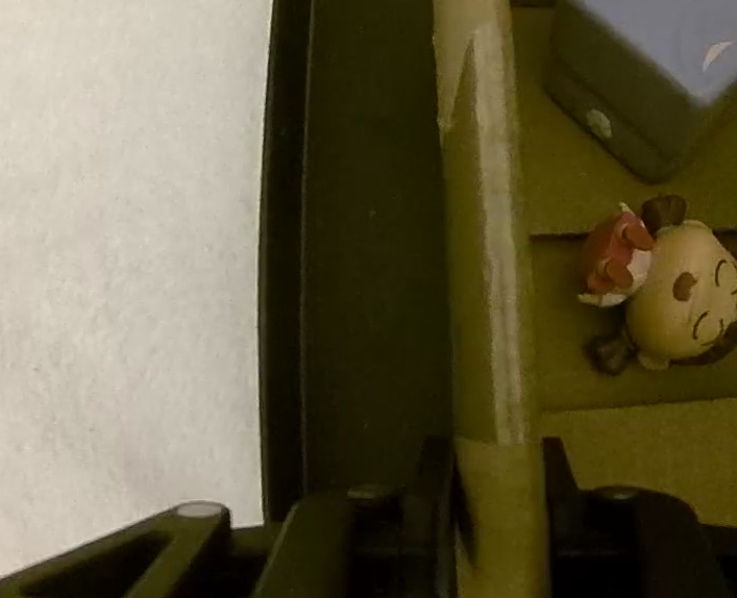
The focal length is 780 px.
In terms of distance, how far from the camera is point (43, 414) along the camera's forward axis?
18.1cm

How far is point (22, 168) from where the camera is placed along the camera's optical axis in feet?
0.631

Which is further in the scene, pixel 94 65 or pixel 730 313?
pixel 94 65

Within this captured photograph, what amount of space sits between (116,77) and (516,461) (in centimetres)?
15.4

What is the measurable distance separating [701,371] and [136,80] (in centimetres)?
16.1

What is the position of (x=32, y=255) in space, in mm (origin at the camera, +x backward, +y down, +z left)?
(-188, -11, 88)

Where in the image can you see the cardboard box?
[474,160]

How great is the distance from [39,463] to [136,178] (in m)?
0.075

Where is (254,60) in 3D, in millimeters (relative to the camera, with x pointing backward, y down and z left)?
(-192, -61, 30)

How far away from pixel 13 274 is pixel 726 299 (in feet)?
0.572

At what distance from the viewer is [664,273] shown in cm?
15.7

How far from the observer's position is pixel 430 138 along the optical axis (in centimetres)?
18.3

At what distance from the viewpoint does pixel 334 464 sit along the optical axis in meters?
0.174

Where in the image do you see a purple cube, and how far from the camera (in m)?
(658, 47), 0.138 m

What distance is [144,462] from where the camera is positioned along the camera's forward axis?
7.00 inches

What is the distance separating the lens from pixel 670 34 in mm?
139

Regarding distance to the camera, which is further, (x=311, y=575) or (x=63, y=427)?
(x=63, y=427)

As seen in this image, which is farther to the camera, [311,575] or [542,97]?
[542,97]

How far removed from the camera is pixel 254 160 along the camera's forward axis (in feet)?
0.615
